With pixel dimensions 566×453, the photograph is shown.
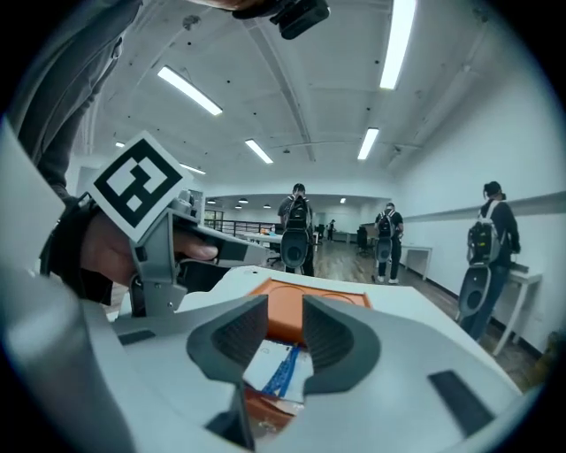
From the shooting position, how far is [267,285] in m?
0.306

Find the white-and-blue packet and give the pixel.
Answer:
(276,366)

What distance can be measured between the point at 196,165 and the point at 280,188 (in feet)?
13.758

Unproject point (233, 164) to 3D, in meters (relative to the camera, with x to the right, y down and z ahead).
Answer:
(-2.218, -2.824, 5.218)

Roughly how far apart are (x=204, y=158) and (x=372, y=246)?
24.936 ft

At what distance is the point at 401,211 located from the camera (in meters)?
3.207

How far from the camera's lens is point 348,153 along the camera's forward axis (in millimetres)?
3536

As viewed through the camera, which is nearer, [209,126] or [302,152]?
[209,126]

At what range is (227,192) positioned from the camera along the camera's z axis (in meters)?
5.415

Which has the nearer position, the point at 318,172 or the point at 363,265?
the point at 363,265

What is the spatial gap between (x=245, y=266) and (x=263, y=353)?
0.483 meters

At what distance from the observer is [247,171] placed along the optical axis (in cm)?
507.3

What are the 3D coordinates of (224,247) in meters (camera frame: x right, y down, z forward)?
(-0.058, 0.017, 0.121)

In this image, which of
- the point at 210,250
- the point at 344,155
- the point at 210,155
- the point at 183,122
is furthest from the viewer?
the point at 210,155

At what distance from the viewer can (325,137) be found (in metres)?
3.053

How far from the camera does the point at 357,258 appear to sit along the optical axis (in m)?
4.015

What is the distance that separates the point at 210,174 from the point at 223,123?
11.149 ft

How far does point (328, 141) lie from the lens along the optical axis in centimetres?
317.6
